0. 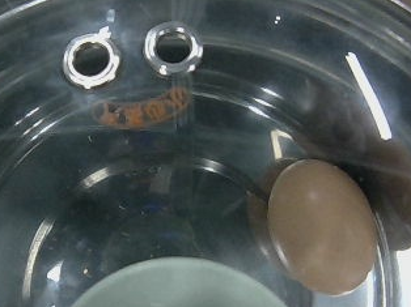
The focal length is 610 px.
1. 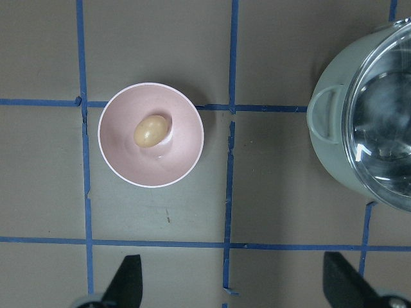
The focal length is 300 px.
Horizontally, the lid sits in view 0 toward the left.
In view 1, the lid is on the right.
